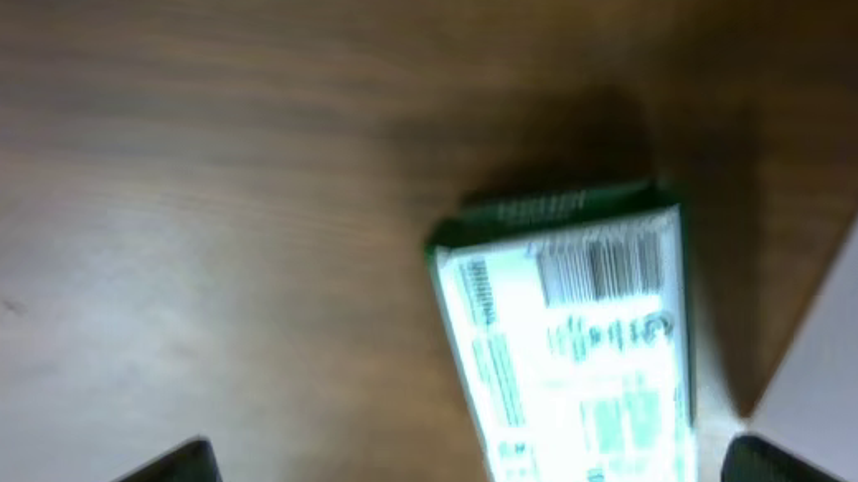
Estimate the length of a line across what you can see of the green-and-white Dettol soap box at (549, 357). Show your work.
Actual size ≈ 6.0 cm
Edges: (460, 369), (689, 340)
Apparent size = sqrt((689 - 460)^2 + (369 - 340)^2) = 231 px
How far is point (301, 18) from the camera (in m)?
0.14
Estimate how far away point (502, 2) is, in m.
0.13
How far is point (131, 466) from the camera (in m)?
0.23
